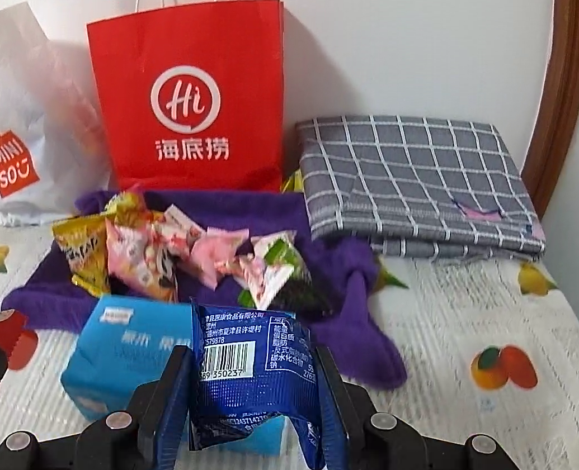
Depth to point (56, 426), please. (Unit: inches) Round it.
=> 8 in
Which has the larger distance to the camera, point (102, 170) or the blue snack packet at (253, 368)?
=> point (102, 170)
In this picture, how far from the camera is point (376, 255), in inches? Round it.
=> 15 in
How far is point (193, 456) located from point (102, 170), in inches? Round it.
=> 16 in
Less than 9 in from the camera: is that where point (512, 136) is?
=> no
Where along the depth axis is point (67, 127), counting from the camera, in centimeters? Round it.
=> 37 cm
